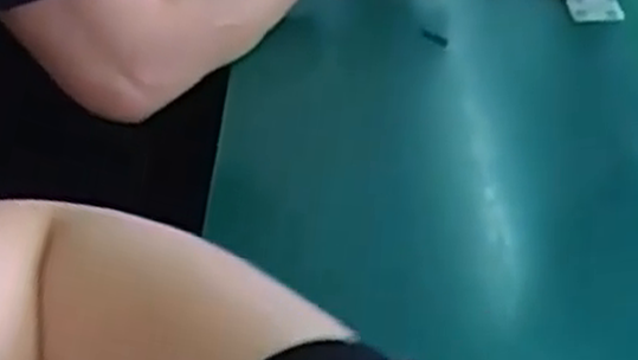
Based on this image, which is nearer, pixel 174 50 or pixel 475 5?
pixel 174 50

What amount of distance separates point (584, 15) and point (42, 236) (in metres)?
0.53

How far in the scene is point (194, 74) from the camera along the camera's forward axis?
62.9 cm

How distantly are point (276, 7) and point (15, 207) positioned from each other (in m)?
0.35

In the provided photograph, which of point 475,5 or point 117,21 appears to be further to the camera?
point 475,5

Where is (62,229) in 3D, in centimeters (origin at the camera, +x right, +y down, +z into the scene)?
(-8.8, 1.7, 33.6)

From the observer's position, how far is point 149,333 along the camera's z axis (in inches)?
11.49

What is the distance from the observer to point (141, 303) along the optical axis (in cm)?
30.2

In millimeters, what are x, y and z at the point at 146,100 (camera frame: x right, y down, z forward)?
(-112, -52, 631)

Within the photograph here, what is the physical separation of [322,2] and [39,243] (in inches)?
19.11

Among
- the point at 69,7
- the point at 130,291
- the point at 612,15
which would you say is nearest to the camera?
the point at 130,291

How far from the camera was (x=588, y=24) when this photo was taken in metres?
0.75

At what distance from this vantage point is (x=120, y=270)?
31.5 cm

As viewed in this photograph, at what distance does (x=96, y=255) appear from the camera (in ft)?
1.06

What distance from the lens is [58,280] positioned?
1.047 feet

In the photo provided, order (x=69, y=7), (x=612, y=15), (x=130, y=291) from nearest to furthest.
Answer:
(x=130, y=291) < (x=69, y=7) < (x=612, y=15)

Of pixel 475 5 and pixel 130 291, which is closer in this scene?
pixel 130 291

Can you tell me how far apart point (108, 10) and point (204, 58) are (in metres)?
0.07

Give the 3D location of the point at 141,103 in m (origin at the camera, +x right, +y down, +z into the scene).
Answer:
(-0.116, -0.050, 0.634)

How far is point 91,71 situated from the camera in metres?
0.62

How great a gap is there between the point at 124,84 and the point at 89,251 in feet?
1.02

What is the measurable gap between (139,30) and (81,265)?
311mm

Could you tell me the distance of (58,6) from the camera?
0.58 m
